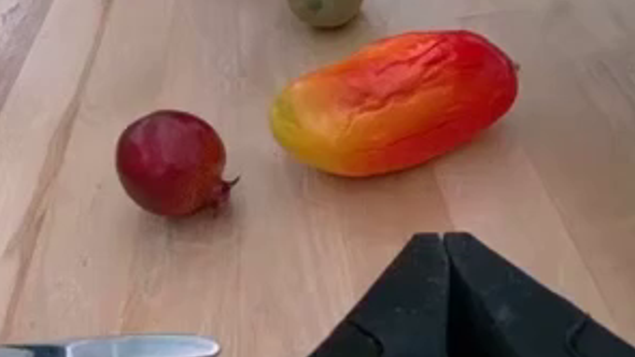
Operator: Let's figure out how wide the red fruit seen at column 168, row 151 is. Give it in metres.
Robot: About 0.047 metres across.
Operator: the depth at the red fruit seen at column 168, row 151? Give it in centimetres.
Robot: The camera is 30.5 centimetres from the red fruit seen at column 168, row 151.
